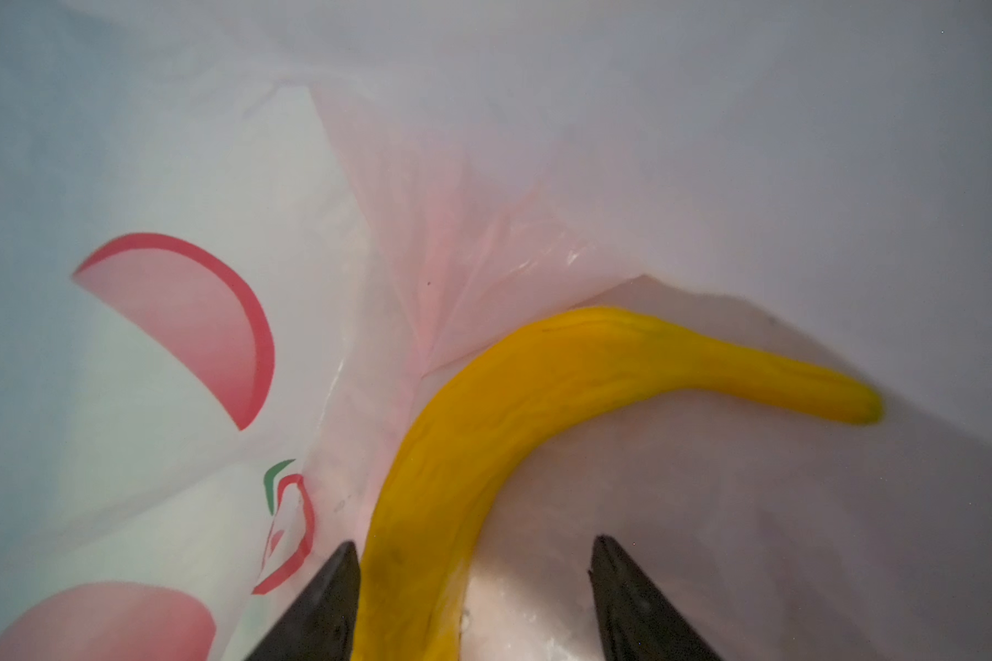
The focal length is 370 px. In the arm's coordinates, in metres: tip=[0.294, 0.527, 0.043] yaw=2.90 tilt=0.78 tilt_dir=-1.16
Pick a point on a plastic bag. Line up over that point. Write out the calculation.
Plastic bag: pixel (736, 161)
Going straight down, the gripper lands at: (509, 526)
Offset right in the picture ≈ 0.065 m
Offset up in the picture ≈ 0.094 m
Picture right, in the arm's axes = (cos(yaw), sin(yaw)) = (cos(2.90), sin(2.90)) = (-0.971, 0.239)
Picture up, in the arm's axes = (-sin(yaw), cos(yaw)) = (-0.239, -0.971)
Move = offset right * picture right + offset up * picture up = 0.065 * (-0.971, 0.239) + 0.094 * (-0.239, -0.971) = (-0.086, -0.076) m
Target = tip + move = (0.294, 0.527) + (-0.086, -0.076) = (0.208, 0.451) m
Distance to move = sqrt((-0.086)^2 + (-0.076)^2) = 0.115 m
Already lined up (within 0.02 m)? 0.115 >= 0.02, so no
